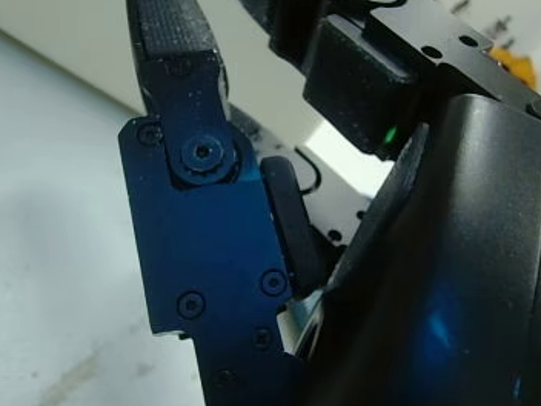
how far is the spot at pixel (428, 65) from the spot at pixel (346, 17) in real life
About 0.8 in.

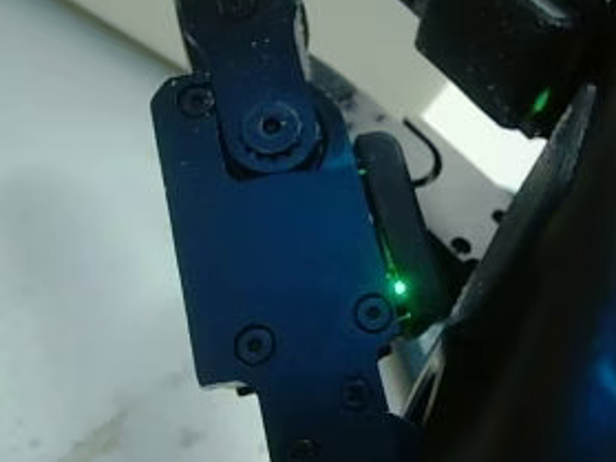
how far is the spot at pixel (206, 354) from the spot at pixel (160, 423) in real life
About 4.5 in.

